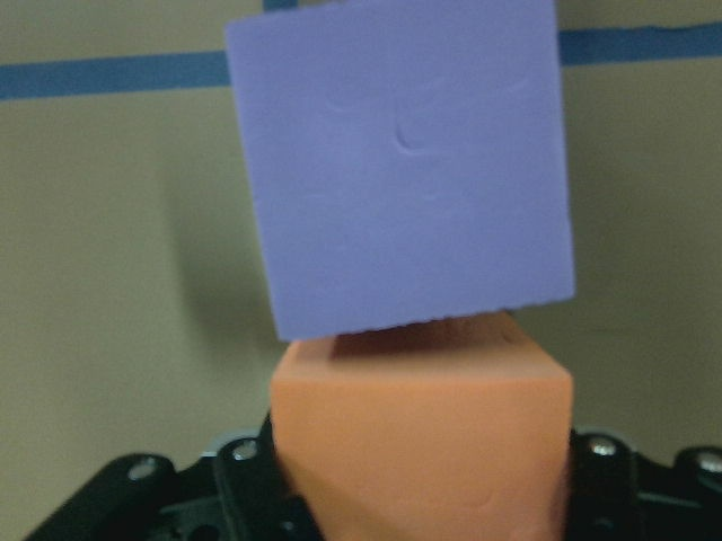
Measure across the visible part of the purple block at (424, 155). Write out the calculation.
Physical size ≈ 5.6 cm
Edges: (250, 180), (562, 136)
Size in pixels = √((562 − 250)² + (180 − 136)²) = 315 px
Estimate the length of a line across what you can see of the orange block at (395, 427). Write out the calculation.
Physical size ≈ 5.8 cm
Edges: (274, 427), (570, 427)
Size in pixels = 570 − 274 = 296 px
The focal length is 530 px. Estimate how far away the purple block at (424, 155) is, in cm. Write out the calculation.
Depth = focal length × physical size / size in pixels = 530 × 5.6 / 315 = 9.4 cm
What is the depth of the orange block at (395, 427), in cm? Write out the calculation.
Depth = focal length × physical size / size in pixels = 530 × 5.8 / 296 = 10.4 cm
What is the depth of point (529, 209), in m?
0.096
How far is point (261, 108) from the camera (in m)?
0.092
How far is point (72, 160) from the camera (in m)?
0.157
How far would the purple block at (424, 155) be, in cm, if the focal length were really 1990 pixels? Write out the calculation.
Depth = focal length × physical size / size in pixels = 1990 × 5.6 / 315 = 35.4 cm
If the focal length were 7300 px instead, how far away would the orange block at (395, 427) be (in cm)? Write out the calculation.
Depth = focal length × physical size / size in pixels = 7300 × 5.8 / 296 = 143.0 cm
